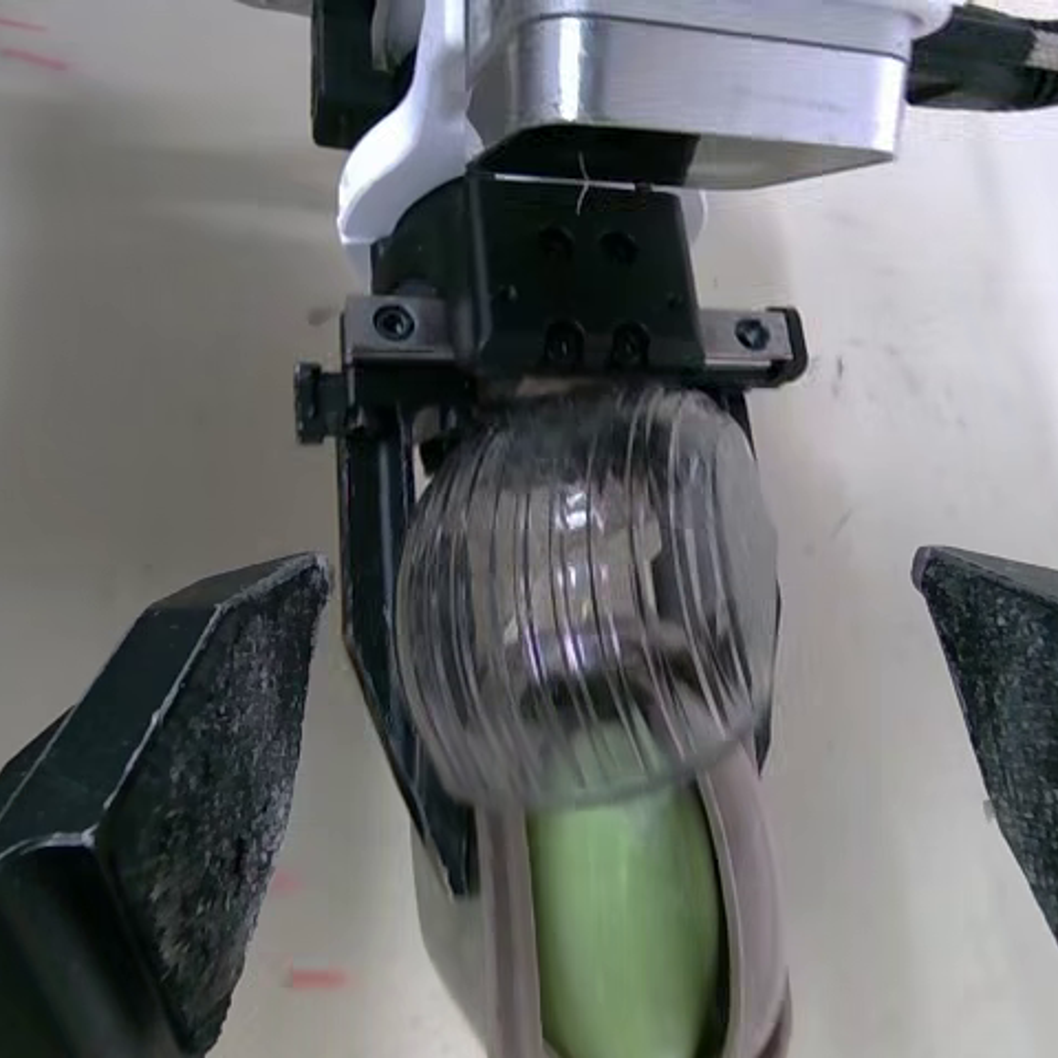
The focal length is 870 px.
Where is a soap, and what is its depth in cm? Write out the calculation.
Location: (620, 913)
Endpoints: (538, 932), (718, 920)
Size in the image = sqrt((718 - 538)**2 + (932 - 920)**2) = 180 px
Actual size ~ 2.1 cm
Distance = focal length * actual size / size in the image = 870 * 2.1 / 180 = 10.2 cm
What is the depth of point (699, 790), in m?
0.102
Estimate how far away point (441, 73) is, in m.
0.110
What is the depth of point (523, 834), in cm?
10.1
